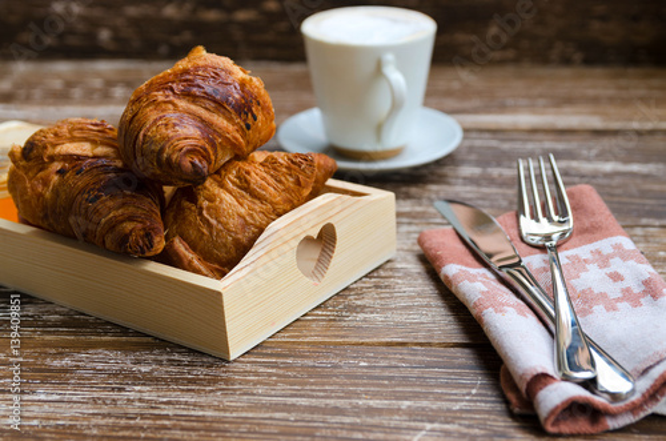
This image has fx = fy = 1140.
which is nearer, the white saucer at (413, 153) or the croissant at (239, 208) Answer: The croissant
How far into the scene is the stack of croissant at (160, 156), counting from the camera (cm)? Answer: ~63.9 cm
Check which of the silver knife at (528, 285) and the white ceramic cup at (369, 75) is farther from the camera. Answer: The white ceramic cup
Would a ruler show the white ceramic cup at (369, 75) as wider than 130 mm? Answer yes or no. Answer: No
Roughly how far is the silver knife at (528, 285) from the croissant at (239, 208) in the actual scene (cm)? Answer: ~17.7 cm
